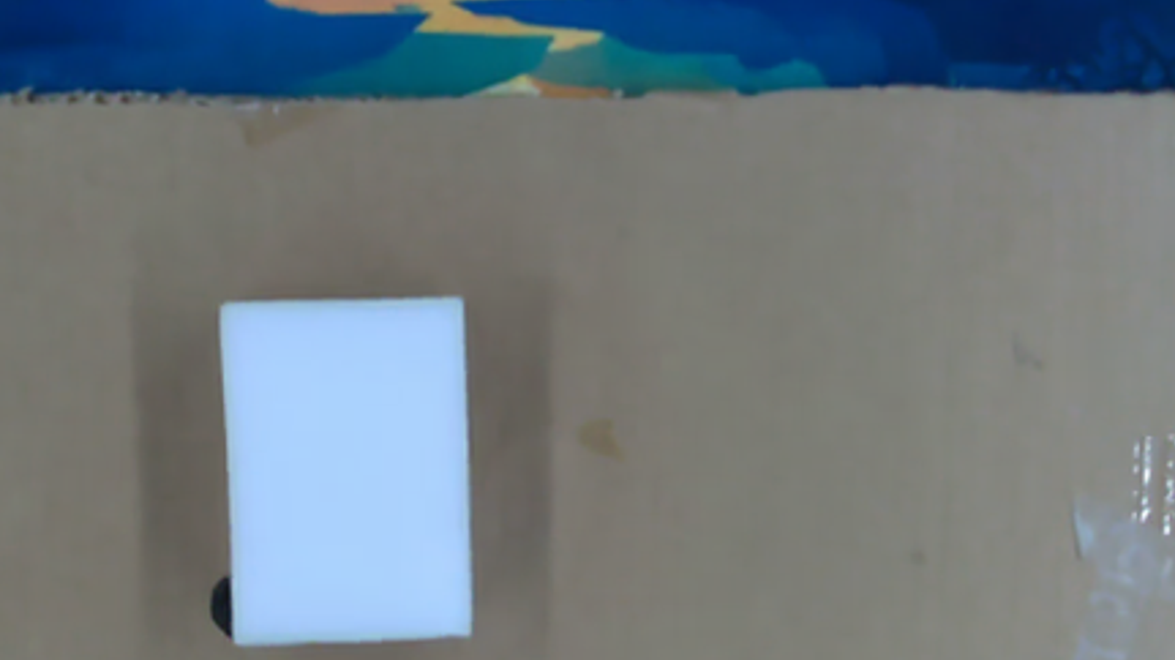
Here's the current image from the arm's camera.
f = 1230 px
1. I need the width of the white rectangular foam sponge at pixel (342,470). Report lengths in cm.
7 centimeters.
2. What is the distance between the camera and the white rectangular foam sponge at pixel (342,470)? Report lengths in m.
0.35 meters.
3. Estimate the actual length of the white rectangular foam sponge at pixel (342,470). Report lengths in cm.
10 centimeters.
